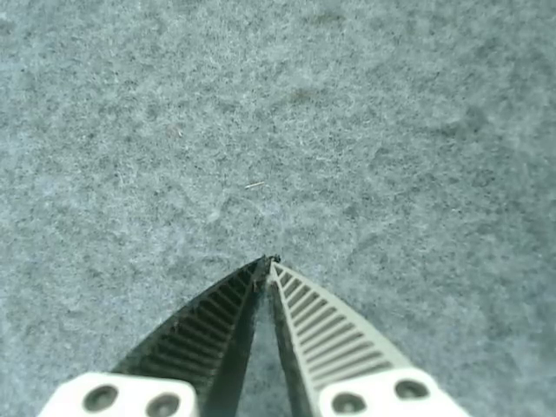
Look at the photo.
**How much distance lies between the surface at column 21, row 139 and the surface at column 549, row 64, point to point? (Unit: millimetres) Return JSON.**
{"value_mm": 199}

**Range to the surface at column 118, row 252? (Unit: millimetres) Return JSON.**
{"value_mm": 149}

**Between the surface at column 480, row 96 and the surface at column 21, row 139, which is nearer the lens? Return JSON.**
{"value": "surface at column 480, row 96"}

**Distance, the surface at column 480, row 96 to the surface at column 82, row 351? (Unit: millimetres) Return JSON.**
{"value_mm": 169}

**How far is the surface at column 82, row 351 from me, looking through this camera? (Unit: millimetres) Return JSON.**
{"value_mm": 147}

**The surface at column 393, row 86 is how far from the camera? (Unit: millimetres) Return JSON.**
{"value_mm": 138}

